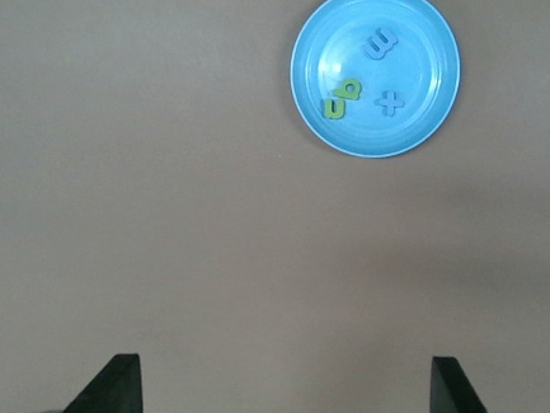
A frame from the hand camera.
camera to the blue plate at column 427, row 28 distance pls
[1] 84.6 cm
[2] 56.1 cm
Answer: 2
the depth at point column 499, row 198?
[1] 14.1 cm
[2] 60.4 cm
[3] 29.1 cm
[4] 125.3 cm
Answer: 2
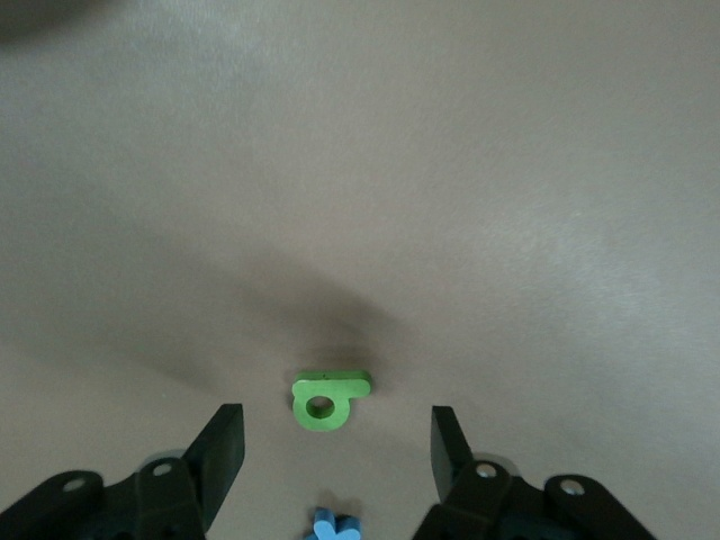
camera to point column 632, row 470 distance pls
[1] 12.8 cm
[2] 19.9 cm
Answer: 2
the depth at the green q-like letter at column 324, row 397?
[1] 64.3 cm
[2] 18.7 cm
[3] 34.7 cm
[4] 119.3 cm
Answer: 2
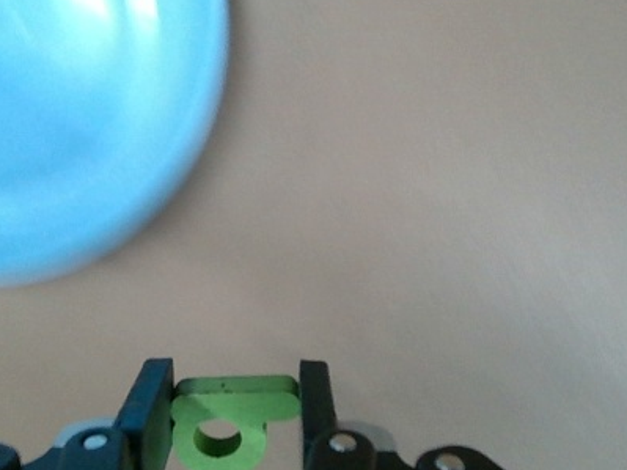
camera to point column 33, row 376 distance pls
[1] 26.4 cm
[2] 51.4 cm
Answer: 1
the depth at point column 451, row 16?
[1] 24.3 cm
[2] 51.2 cm
Answer: 1
